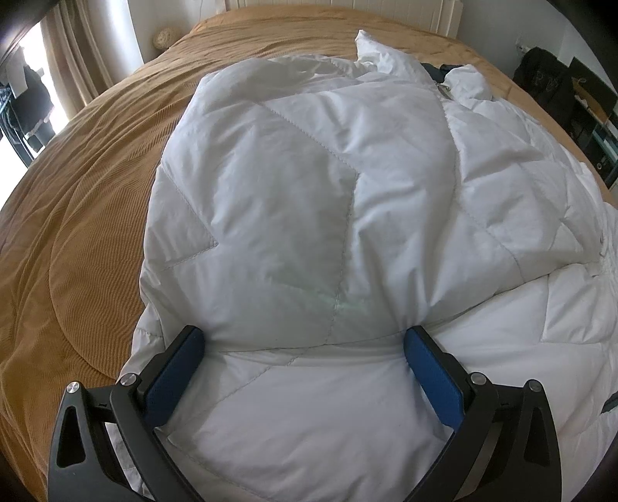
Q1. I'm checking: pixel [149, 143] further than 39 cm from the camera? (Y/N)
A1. N

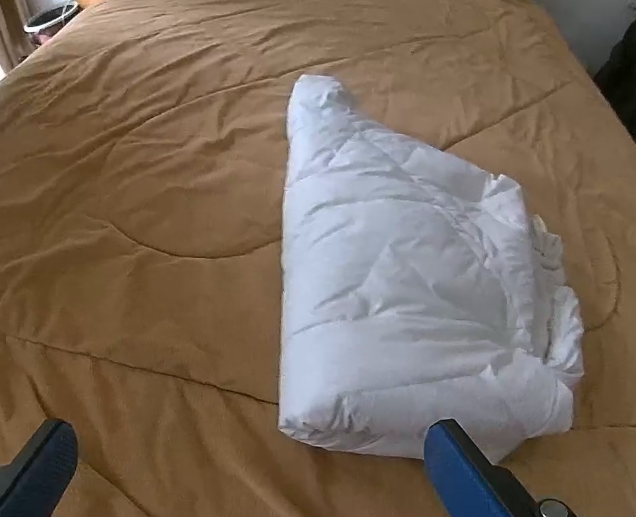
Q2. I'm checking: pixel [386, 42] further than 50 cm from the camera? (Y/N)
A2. Y

